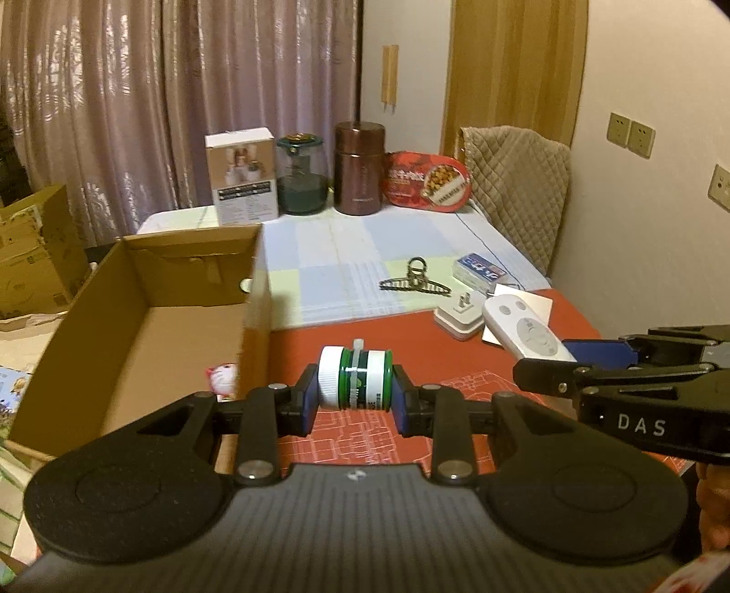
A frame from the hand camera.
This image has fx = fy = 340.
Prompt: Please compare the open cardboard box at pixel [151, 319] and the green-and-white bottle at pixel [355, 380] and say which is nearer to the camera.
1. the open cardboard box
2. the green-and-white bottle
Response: 2

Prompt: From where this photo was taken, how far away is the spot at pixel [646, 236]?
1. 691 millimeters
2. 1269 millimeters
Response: 1

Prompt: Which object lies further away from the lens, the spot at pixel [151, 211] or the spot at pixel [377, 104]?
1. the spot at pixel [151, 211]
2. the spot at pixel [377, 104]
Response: 1

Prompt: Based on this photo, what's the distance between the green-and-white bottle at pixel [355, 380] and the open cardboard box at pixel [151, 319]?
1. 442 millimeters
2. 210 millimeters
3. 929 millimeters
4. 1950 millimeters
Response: 1

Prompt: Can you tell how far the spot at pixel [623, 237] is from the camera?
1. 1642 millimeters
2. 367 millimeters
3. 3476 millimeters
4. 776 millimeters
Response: 4

